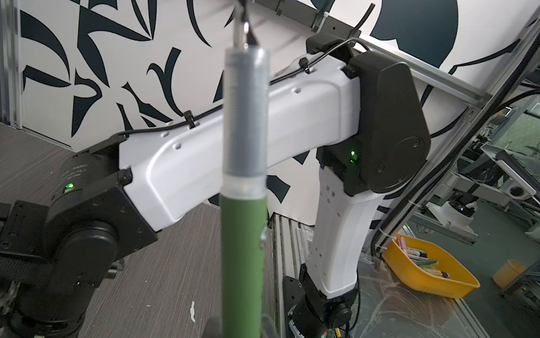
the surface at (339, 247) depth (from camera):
35.4cm
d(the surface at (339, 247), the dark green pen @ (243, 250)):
31.5cm
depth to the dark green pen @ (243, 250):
6.3cm
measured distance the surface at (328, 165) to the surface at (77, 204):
24.4cm
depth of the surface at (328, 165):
31.1cm
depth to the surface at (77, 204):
15.5cm
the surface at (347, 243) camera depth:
35.4cm
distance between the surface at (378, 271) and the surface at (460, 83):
45.3cm
